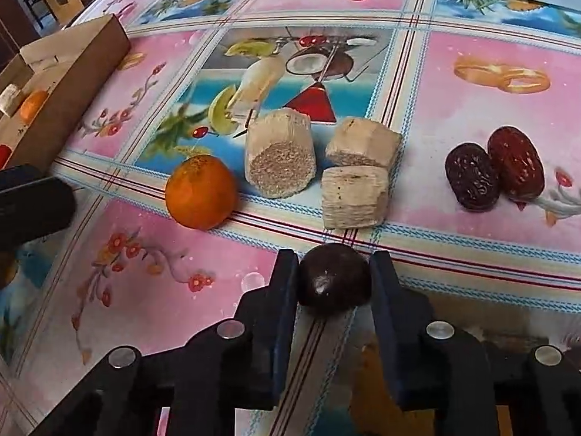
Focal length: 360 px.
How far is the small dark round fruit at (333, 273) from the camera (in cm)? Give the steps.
Actual size ~ 2.5 cm
Opposite edges: (332, 242), (335, 315)
Size in the image = sqrt((335 - 332)**2 + (315 - 242)**2) = 73 px
Distance = focal length * actual size / size in the image = 360 * 2.5 / 73 = 12.3 cm
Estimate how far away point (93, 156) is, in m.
0.202
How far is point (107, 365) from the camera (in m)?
0.061
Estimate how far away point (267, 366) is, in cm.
7.1
